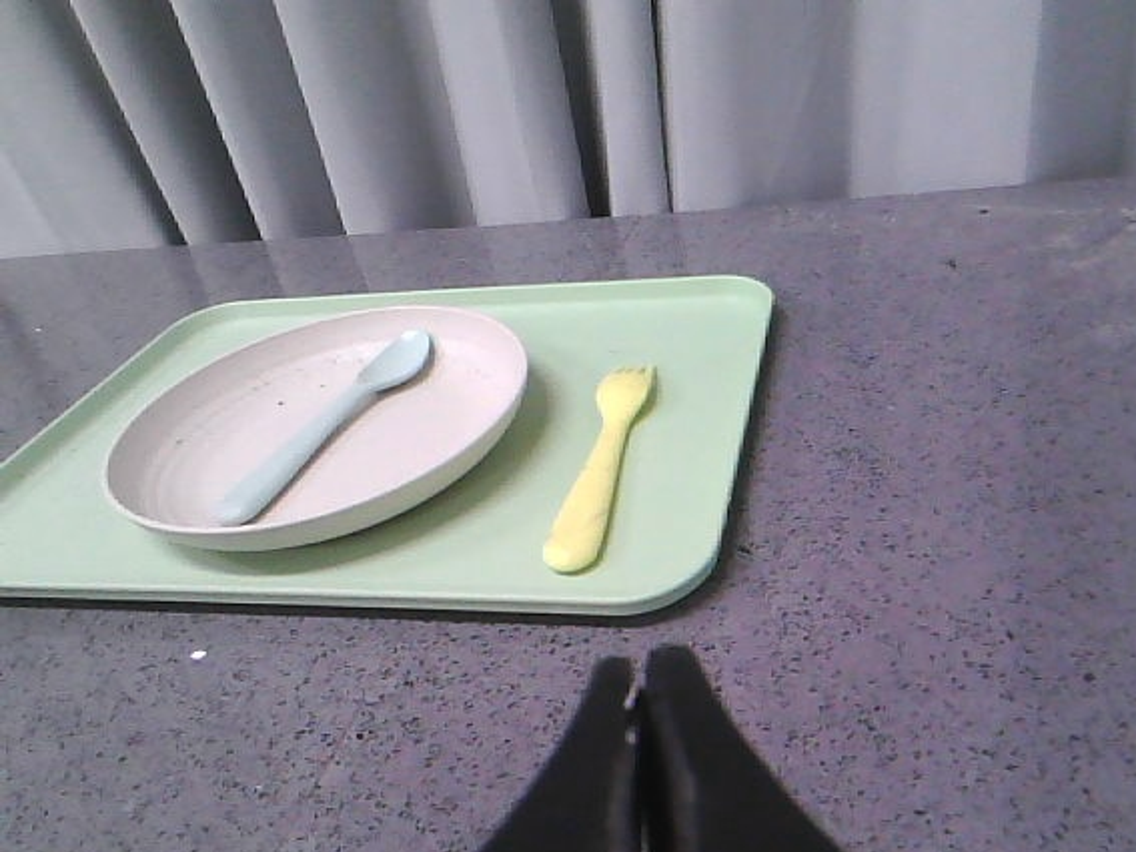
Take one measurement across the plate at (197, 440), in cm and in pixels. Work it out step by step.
Physical size ≈ 18.9 cm
Edges: (112, 501), (526, 363)
Size in the image = √((526 - 112)² + (501 - 363)²) = 436 px
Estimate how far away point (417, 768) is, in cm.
31.6
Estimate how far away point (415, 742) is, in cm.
32.5
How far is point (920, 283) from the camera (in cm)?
53.6
